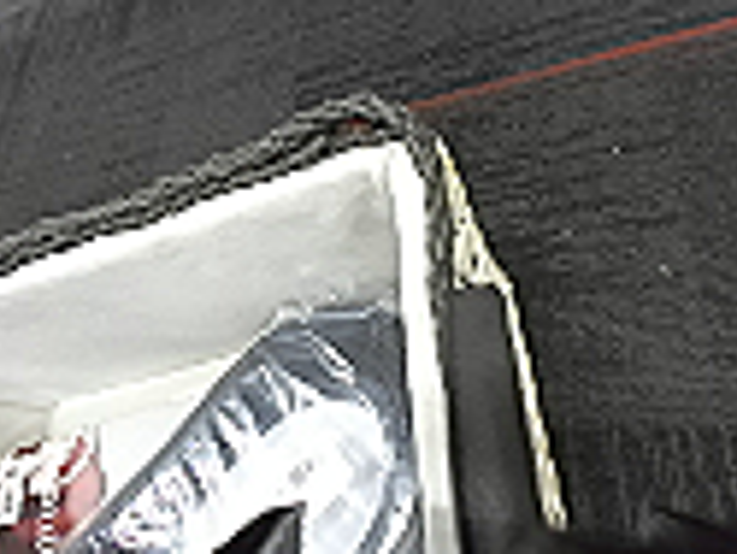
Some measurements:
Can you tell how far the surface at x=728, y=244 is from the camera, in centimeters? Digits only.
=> 27.2
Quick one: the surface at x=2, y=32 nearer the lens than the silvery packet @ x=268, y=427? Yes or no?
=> no
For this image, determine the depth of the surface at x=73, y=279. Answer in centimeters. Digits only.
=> 24.1
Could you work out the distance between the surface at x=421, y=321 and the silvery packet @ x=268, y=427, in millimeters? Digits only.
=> 150
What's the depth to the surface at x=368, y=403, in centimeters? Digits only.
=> 23.8
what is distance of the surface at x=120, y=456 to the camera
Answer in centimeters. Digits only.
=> 31.8
